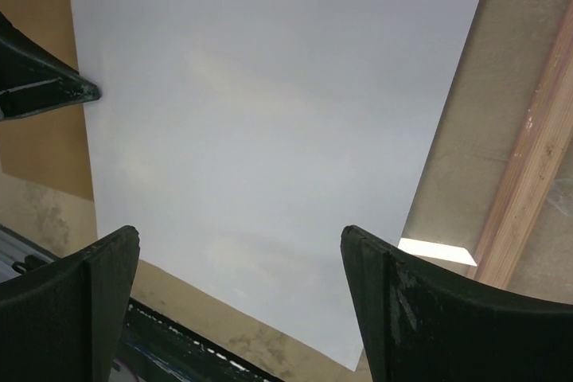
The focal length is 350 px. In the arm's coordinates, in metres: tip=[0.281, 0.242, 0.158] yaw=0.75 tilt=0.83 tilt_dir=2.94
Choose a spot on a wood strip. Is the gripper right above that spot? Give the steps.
Wood strip: pixel (545, 135)
Where the gripper would land: (342, 177)
Gap right in the image ≈ 0.114 m
Gap up in the image ≈ 0.037 m
Image right, in the arm's axes = (cos(yaw), sin(yaw)) = (cos(0.75), sin(0.75)) = (0.732, 0.682)
Image up, in the arm's axes = (-sin(yaw), cos(yaw)) = (-0.682, 0.732)
Move = gap right * image right + gap up * image up = 0.114 * (0.732, 0.682) + 0.037 * (-0.682, 0.732) = (0.058, 0.105) m
New position = tip + move = (0.281, 0.242) + (0.058, 0.105) = (0.339, 0.347) m
Length of the move = sqrt(0.058^2 + 0.105^2) = 0.120 m
Lined up (within 0.02 m)? 0.120 >= 0.02, so no
